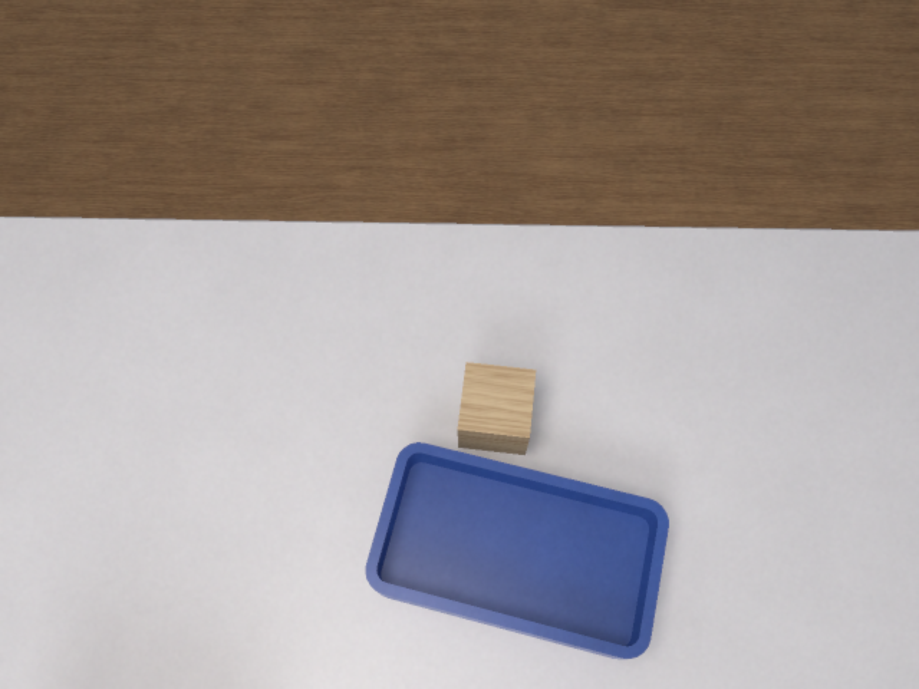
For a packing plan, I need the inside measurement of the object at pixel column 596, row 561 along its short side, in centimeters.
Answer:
6.5cm.
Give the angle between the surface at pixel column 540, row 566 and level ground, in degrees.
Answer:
0 deg.
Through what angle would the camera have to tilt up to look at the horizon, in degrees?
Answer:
68 deg.
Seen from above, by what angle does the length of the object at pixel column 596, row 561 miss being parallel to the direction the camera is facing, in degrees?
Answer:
74 deg.
